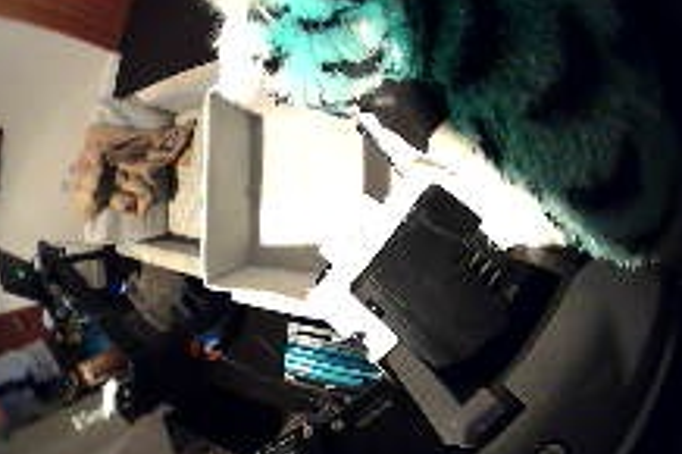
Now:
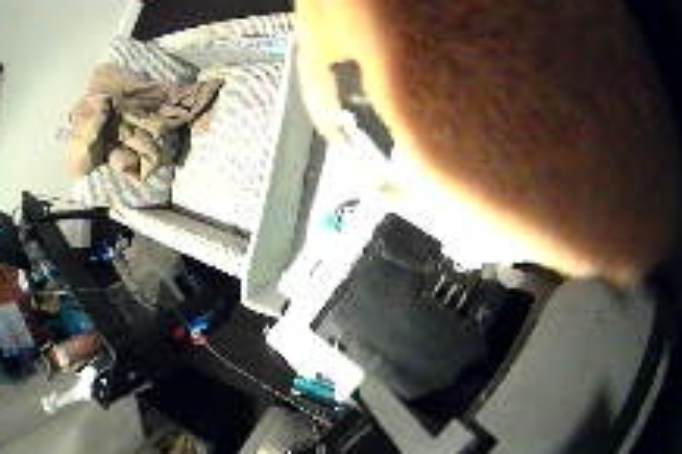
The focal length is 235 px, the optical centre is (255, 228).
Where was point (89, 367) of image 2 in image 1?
[112, 380]
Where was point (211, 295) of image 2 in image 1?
[216, 312]
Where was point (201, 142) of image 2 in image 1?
[187, 177]
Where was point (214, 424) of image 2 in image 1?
[241, 438]
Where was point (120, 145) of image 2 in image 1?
[118, 189]
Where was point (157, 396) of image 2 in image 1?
[183, 413]
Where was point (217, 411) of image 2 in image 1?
[244, 427]
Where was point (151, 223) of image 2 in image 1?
[154, 253]
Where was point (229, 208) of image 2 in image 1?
hidden
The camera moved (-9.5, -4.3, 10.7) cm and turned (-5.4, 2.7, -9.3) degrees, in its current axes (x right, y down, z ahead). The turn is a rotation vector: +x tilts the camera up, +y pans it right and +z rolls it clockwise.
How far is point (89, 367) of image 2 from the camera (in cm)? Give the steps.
Match in image 1: (112, 380)
Lens distortion: too large to triangulate
Depth ~ 52.3 cm
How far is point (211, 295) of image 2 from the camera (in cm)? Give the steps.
Match in image 1: (216, 312)
Lens distortion: small
Corrected for the turn = (216, 312) rotated by (5.4, -2.7, 9.3) degrees = (195, 280)
Shift in x = 195 - 211 = -16 px
Pixels from centre = 195 - 255 = -60 px
Depth = (focal length * move right - pixels from centre * move ahead) / shift = (235 * (-9.5) - (-60) * 10.7) / (-16) = (-2232.5 - (-642)) / (-16) = -1590.5 / (-16) = 99.4 cm
